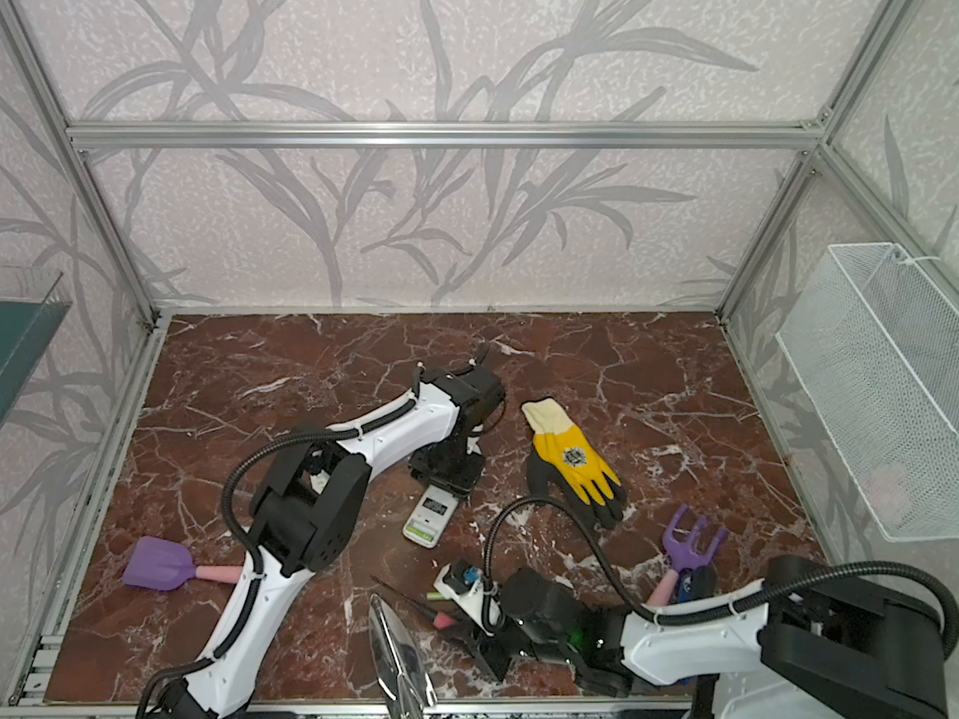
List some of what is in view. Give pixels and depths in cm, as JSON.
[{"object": "purple toy shovel pink handle", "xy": [153, 563], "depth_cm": 89.5}]
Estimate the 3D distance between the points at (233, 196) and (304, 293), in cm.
25.4
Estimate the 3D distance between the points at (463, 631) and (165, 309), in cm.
90.2
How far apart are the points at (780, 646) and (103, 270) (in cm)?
115.4
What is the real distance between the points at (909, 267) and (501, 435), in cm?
61.4
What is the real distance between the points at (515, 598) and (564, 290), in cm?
74.7
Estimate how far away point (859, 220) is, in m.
0.88
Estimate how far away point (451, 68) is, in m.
0.92
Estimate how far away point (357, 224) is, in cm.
113.3
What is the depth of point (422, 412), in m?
0.70
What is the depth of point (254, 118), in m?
0.97
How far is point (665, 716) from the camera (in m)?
0.78
